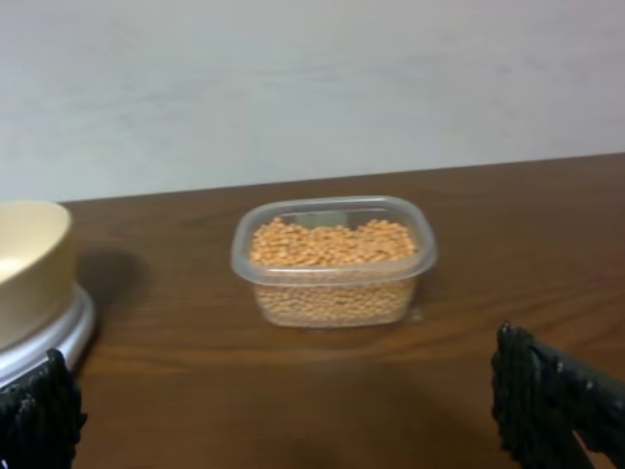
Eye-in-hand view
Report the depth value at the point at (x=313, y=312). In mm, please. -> The depth is 339 mm.
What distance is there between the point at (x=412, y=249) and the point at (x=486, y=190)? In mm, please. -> Looks like 256 mm.
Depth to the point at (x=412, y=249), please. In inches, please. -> Approximately 13.9 in.
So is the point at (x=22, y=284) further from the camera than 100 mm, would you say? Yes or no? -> Yes
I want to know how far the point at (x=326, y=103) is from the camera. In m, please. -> It's roughly 0.565 m from the lens.
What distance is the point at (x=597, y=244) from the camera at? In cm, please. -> The point at (x=597, y=244) sits about 44.5 cm away.
